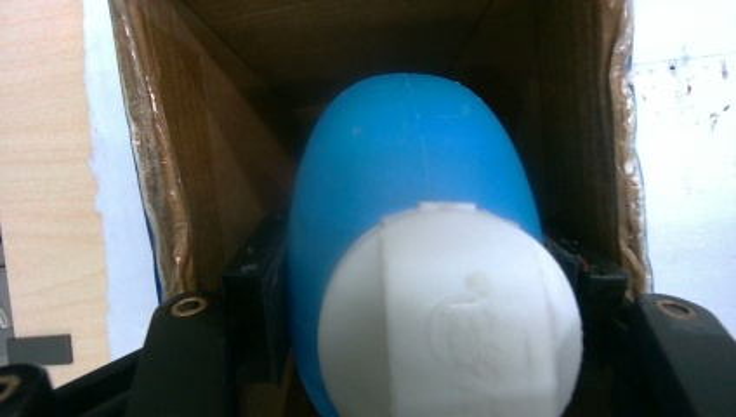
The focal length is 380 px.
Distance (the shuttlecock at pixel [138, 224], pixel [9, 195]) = Shuttlecock not visible.
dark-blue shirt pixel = Not in this picture.
